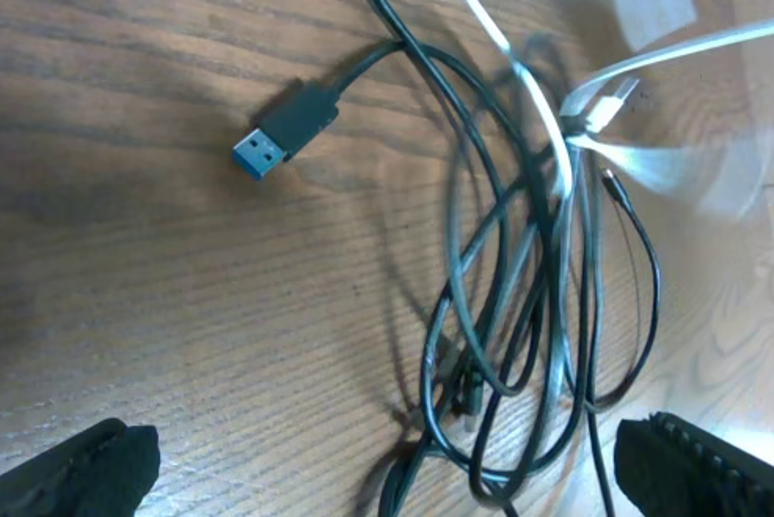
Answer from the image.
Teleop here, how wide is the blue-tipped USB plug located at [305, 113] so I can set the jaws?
1.4 centimeters
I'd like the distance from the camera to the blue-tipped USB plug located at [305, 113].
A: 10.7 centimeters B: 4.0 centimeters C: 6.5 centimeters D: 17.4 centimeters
D
